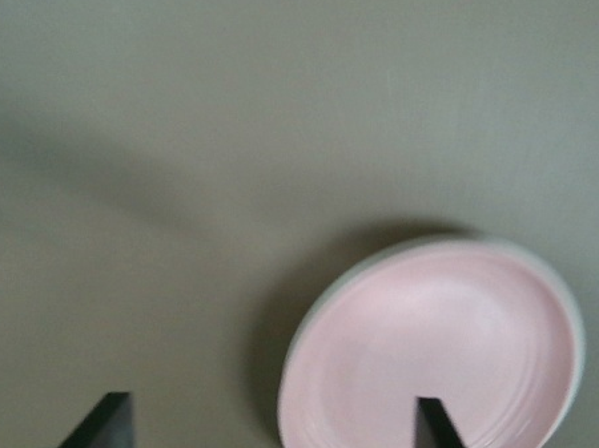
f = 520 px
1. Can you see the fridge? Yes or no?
No.
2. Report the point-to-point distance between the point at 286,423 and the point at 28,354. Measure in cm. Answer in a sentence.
distance from the point at 286,423 to the point at 28,354 is roughly 16.2cm
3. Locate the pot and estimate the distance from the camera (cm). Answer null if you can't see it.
null
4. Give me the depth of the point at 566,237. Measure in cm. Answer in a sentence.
From the look of it, the point at 566,237 is 32.7cm from the camera.
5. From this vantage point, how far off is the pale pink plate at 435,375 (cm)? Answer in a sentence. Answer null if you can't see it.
Seen from the camera, the pale pink plate at 435,375 lies at a depth of 33.0cm.
